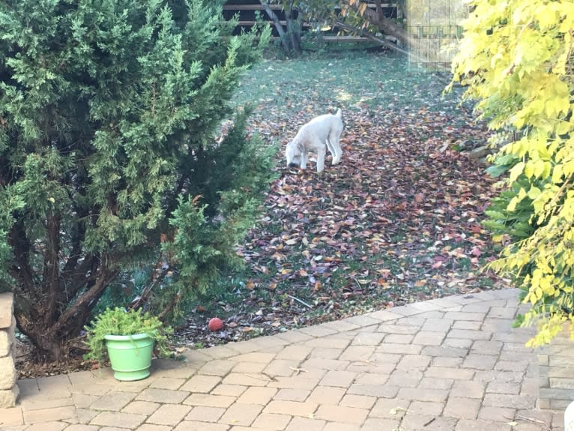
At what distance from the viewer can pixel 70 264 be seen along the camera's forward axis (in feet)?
15.0

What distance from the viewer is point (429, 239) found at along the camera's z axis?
6.88 m

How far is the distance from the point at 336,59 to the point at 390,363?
41.3ft

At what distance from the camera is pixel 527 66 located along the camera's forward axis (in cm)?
219

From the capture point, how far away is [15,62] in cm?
373

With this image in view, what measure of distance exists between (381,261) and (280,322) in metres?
1.44

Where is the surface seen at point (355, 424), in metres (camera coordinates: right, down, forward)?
(0.34, 1.04, 3.57)

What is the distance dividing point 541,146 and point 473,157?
6.98 m

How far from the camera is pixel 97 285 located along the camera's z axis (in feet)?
14.7

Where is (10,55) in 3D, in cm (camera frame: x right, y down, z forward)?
(-153, -88, 395)

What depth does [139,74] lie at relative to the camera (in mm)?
4043

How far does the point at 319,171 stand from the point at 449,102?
4541 millimetres

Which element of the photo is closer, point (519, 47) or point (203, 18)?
point (519, 47)

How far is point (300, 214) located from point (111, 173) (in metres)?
3.61

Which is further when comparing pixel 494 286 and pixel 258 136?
pixel 494 286

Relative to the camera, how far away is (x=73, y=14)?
3.82 m

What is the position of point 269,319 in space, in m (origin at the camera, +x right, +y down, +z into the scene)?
(-0.13, 0.79, 5.40)

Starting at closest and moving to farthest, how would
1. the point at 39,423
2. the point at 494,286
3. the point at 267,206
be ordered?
the point at 39,423 < the point at 494,286 < the point at 267,206

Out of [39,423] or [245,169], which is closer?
[39,423]

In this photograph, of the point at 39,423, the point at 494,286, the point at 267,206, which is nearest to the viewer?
the point at 39,423

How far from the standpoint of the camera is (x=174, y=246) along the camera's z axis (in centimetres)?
407

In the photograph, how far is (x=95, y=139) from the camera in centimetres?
412

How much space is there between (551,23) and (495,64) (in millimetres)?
239
